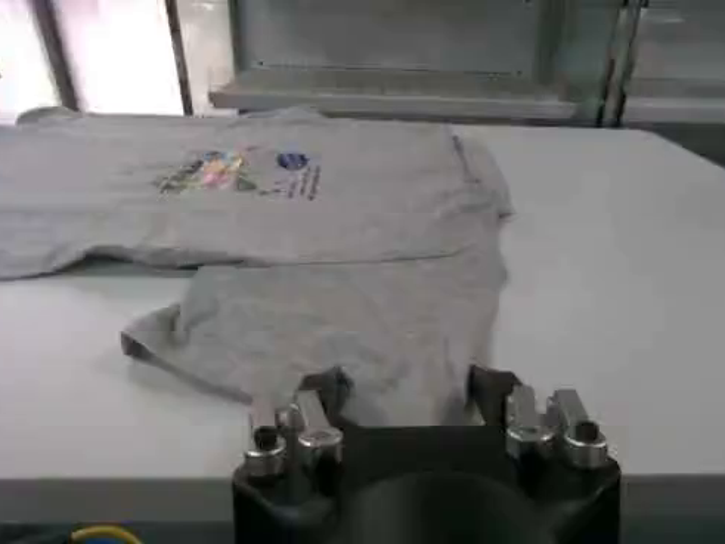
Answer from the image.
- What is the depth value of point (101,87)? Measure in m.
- About 1.840 meters.
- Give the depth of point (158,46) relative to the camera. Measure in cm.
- Looks like 174.1 centimeters.
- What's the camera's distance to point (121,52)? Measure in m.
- Roughly 1.769 meters from the viewpoint.
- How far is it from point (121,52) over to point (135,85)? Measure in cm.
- Close to 10.9 centimeters.
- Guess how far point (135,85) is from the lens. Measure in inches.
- I'd say 71.7 inches.
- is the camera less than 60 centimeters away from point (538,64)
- Nope.
